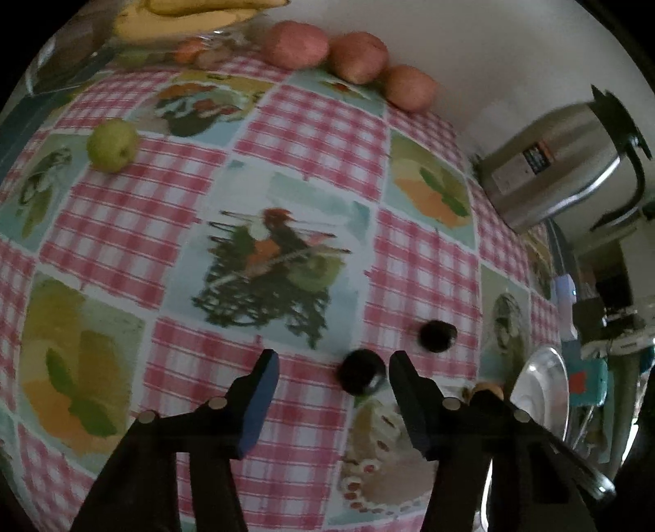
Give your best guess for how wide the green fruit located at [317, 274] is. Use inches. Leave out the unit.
0.9
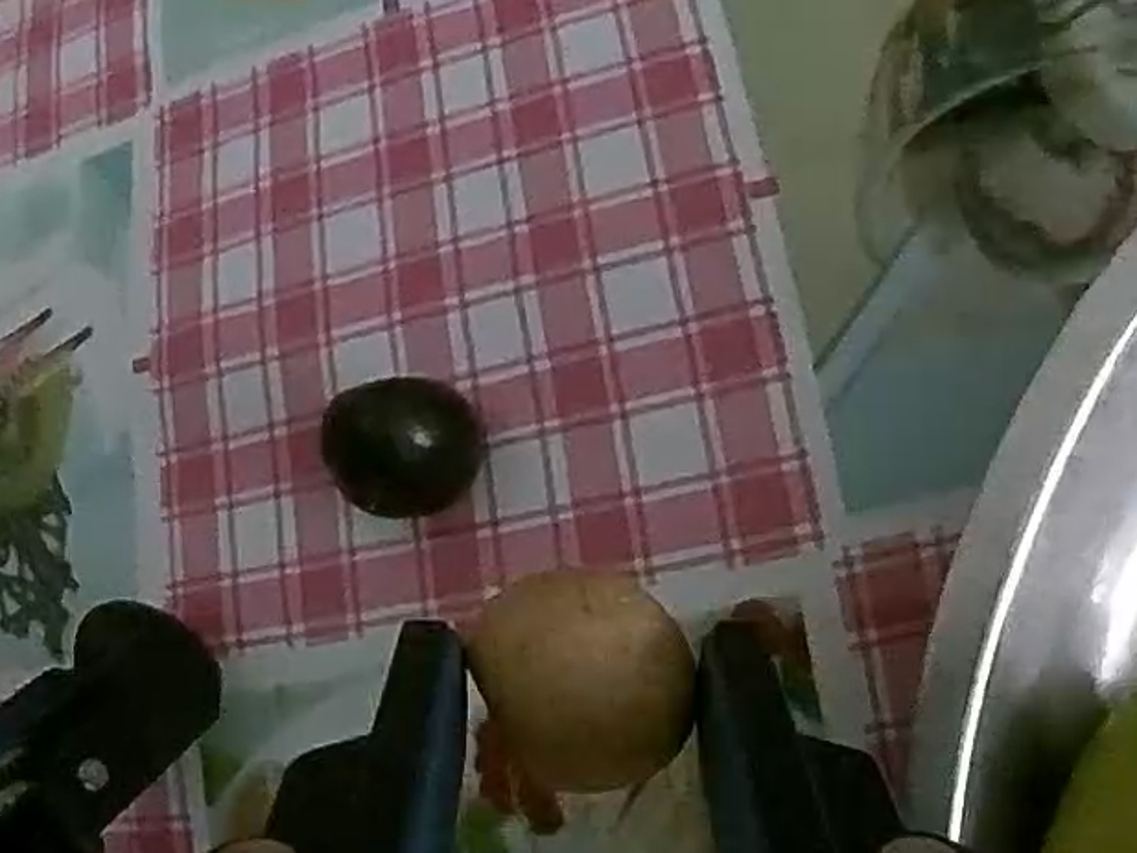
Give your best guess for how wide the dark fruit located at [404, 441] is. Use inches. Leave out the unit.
1.0
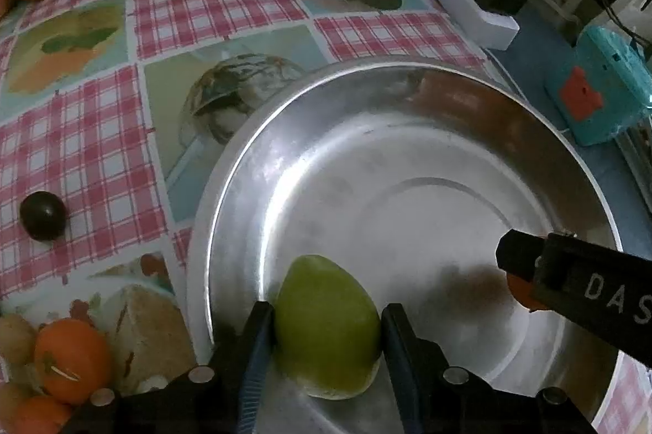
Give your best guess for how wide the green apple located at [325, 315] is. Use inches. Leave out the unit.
1.4
